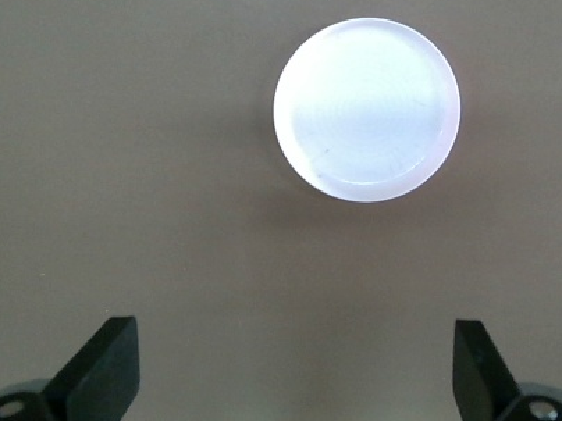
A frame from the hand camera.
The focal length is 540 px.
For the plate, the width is 7.2 in.
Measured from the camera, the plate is 21.6 in away.
